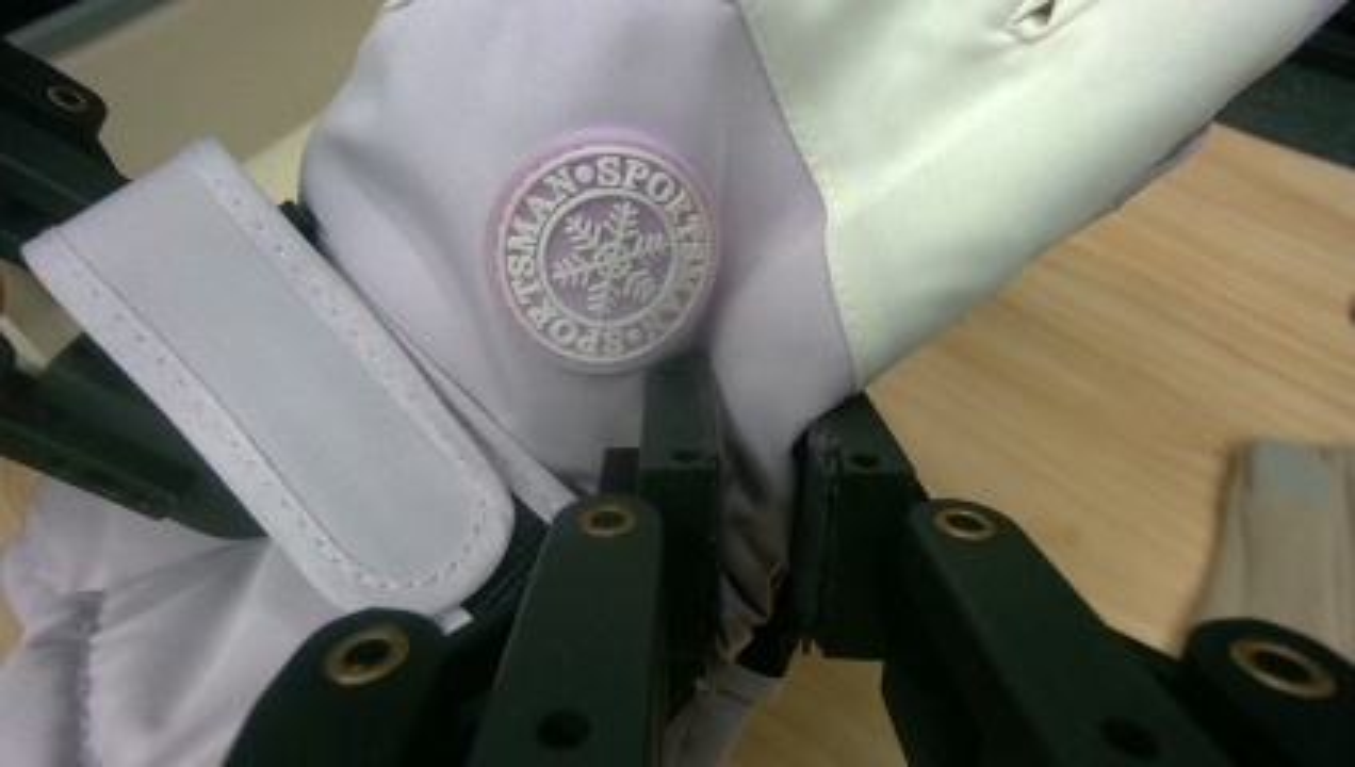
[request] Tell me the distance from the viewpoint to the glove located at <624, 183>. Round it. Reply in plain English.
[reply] Judging by eye, the glove located at <624, 183> is 8 centimeters from the camera.
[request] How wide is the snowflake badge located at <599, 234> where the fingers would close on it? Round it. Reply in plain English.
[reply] Side to side, the width of the snowflake badge located at <599, 234> is about 3 centimeters.
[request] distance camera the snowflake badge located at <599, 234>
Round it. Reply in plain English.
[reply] Along the camera's viewing axis, the snowflake badge located at <599, 234> is 8 centimeters out.
